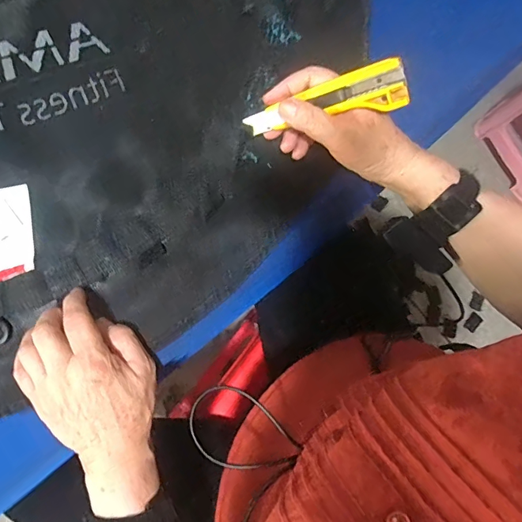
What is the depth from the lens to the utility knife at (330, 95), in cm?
38.7
